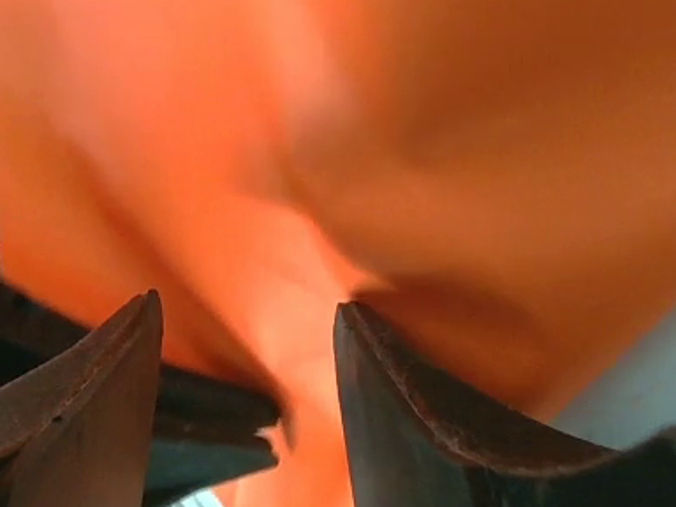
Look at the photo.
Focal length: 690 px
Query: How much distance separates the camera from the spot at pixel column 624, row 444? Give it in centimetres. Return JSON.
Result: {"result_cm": 10.8}
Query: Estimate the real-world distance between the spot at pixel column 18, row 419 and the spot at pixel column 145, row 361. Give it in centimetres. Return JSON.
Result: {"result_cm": 4.8}
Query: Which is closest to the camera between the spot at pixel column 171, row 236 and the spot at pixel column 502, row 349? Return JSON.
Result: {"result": "spot at pixel column 502, row 349"}
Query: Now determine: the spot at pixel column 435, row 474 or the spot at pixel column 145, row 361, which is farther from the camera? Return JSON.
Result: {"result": "spot at pixel column 145, row 361"}
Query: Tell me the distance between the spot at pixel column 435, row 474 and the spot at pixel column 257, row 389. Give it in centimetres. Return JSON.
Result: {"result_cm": 14.1}
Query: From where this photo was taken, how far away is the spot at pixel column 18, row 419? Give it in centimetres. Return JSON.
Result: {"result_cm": 7.8}
